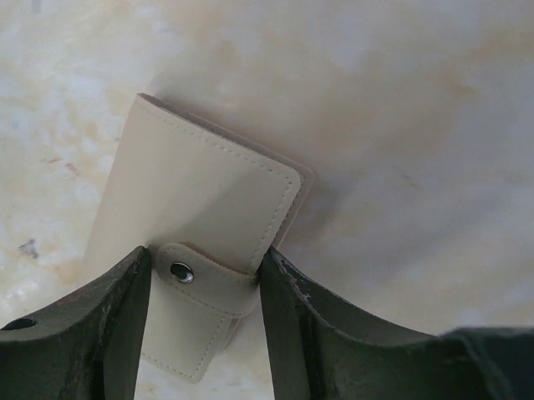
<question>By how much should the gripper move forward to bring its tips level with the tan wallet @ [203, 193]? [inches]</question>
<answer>0.4</answer>
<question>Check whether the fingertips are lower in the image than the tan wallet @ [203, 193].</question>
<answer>yes</answer>
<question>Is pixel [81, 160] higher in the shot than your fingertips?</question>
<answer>yes</answer>
